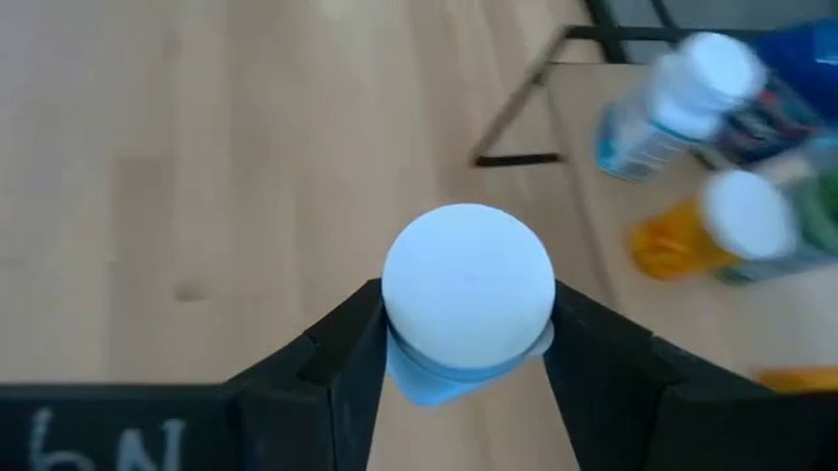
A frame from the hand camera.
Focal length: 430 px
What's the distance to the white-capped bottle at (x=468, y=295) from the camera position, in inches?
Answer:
Around 3.7 inches
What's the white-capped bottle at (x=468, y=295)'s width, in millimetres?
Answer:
Around 37 millimetres
